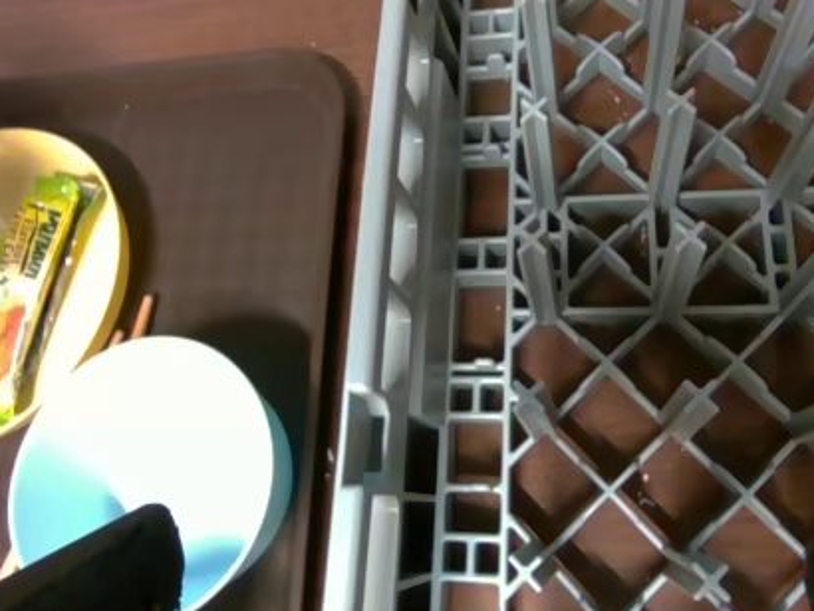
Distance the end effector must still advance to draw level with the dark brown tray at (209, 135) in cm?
Roughly 30.4 centimetres.

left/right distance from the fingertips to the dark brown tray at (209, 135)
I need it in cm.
Left 15.9 centimetres.

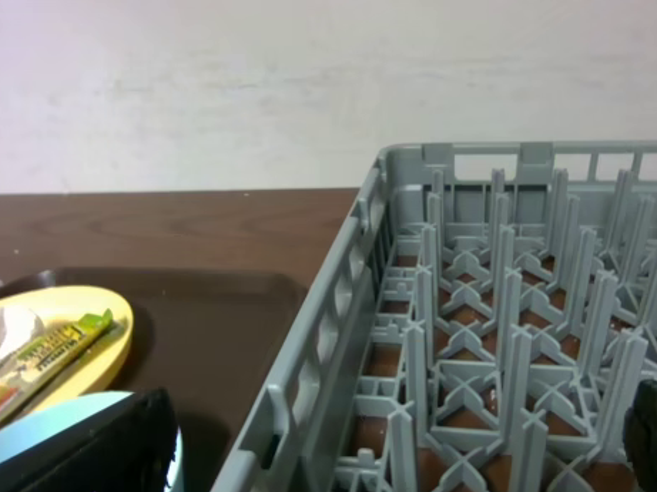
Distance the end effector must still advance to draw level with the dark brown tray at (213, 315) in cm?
Roughly 26.5 centimetres.

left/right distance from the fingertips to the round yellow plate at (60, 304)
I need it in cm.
Left 28.9 centimetres.

